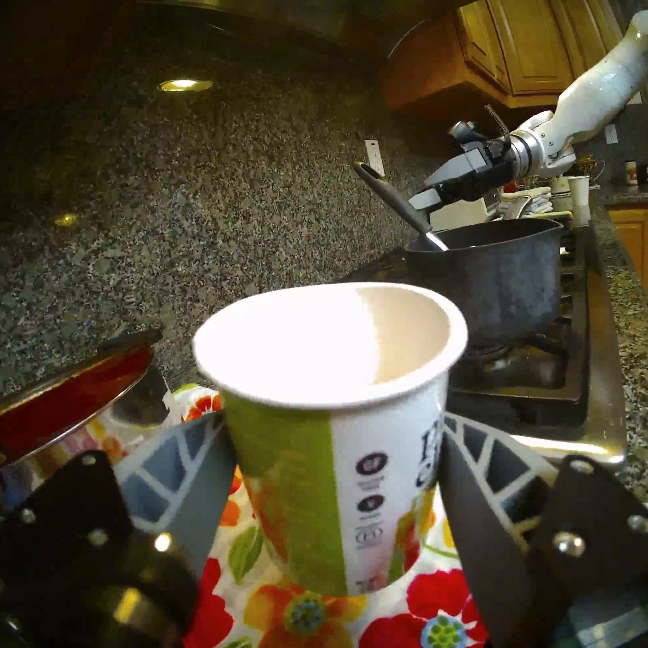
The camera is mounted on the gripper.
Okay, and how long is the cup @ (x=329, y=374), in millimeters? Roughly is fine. 108
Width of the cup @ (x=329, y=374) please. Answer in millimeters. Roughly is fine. 60
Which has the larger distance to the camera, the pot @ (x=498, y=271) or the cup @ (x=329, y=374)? pot
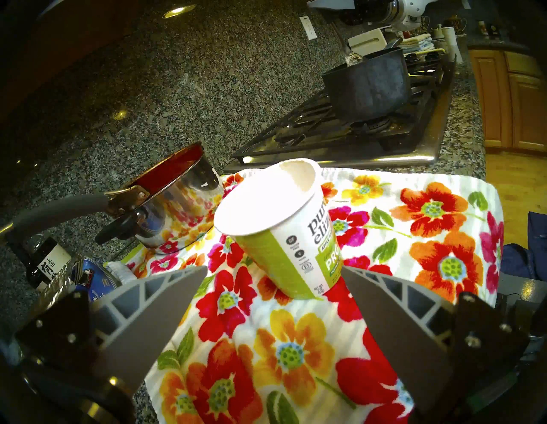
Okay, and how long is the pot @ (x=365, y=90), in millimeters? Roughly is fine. 137
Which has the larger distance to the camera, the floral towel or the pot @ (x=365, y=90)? pot
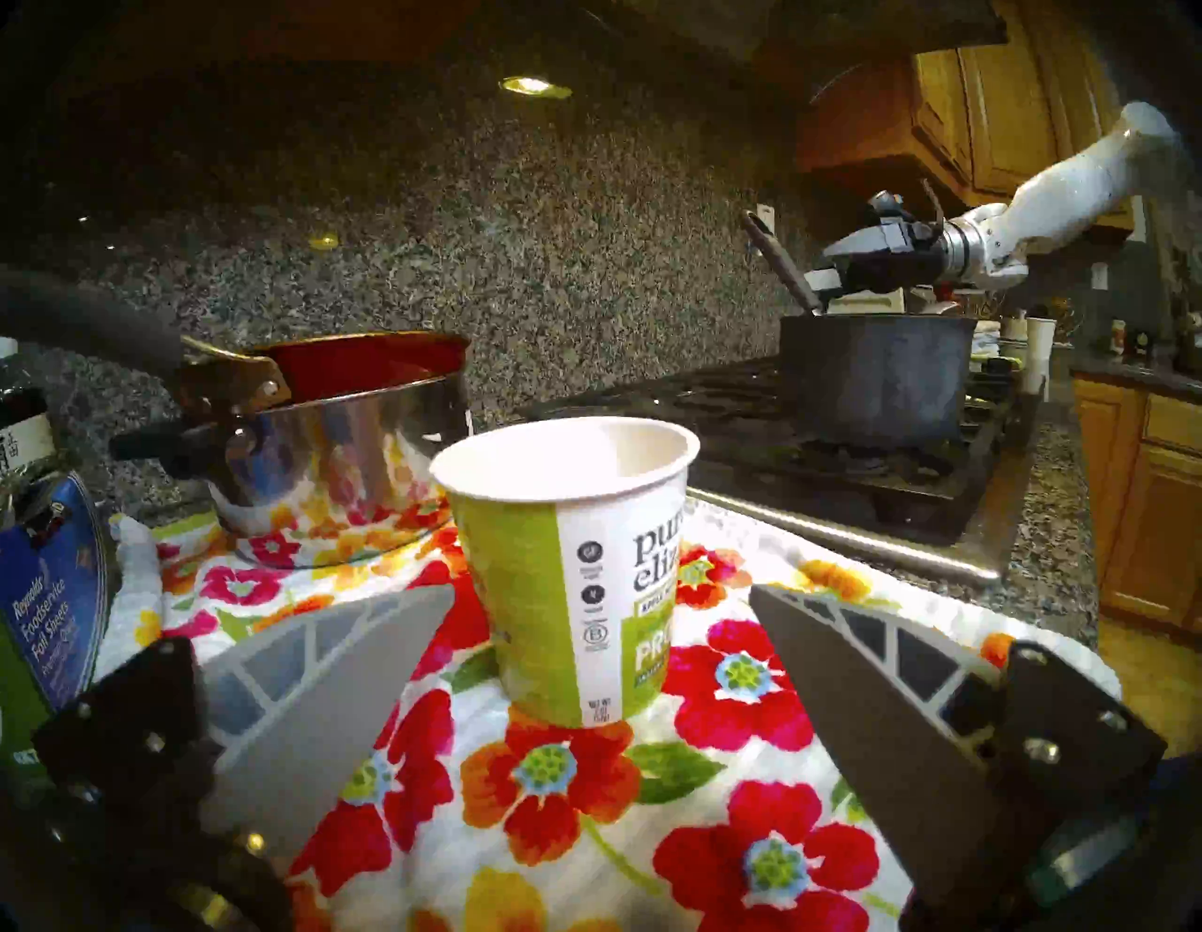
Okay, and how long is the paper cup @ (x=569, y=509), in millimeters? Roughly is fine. 114
